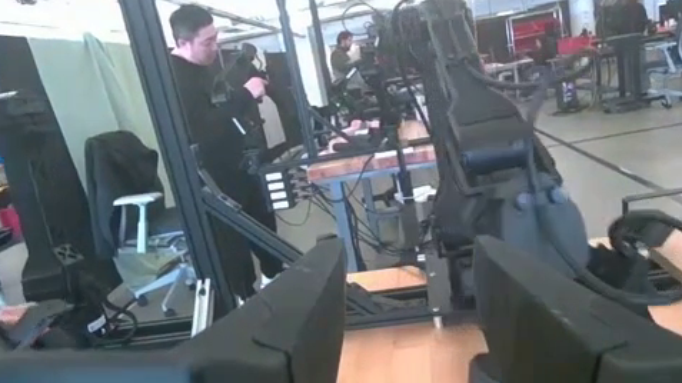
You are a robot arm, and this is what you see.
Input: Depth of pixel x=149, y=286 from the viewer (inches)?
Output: 123.0 inches
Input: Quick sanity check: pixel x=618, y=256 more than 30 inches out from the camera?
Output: no
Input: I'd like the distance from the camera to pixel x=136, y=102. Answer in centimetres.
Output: 322.0 centimetres
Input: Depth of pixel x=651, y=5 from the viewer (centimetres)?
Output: 443.7 centimetres
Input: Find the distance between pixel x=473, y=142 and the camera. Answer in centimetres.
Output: 38.3 centimetres
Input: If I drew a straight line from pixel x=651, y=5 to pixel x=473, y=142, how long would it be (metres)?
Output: 5.386 metres
